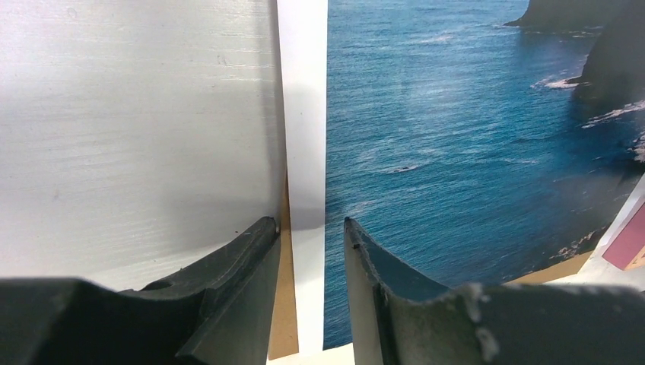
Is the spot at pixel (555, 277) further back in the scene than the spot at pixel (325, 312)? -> Yes
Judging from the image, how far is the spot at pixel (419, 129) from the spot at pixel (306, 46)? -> About 6.5 cm
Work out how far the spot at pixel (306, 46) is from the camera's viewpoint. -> About 11.0 cm
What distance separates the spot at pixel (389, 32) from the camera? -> About 11.8 cm
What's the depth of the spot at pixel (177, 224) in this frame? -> About 13.2 cm
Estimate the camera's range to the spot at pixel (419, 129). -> About 14.7 cm
